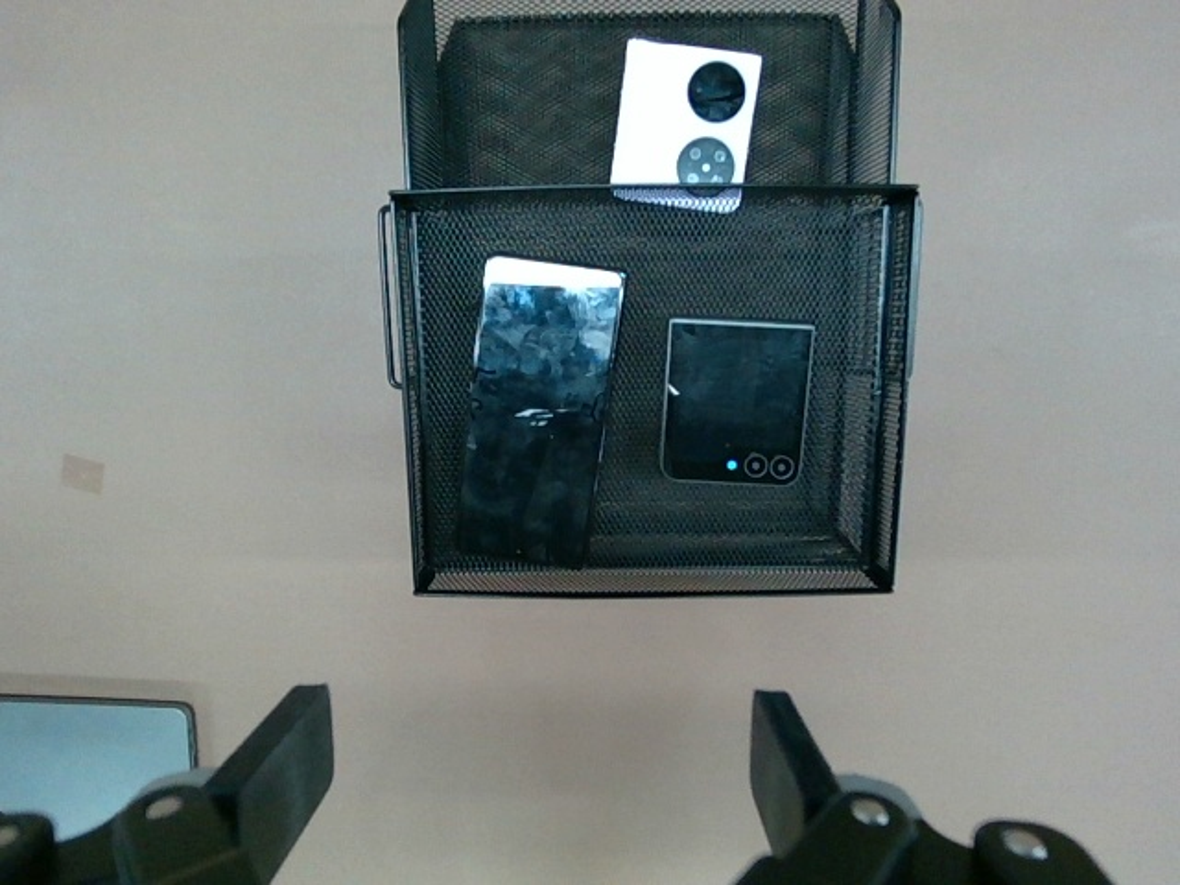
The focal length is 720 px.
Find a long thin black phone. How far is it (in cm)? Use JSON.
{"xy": [546, 332], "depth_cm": 37.5}
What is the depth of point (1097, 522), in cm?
51.1
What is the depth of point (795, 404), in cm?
40.9
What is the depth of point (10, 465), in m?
0.515
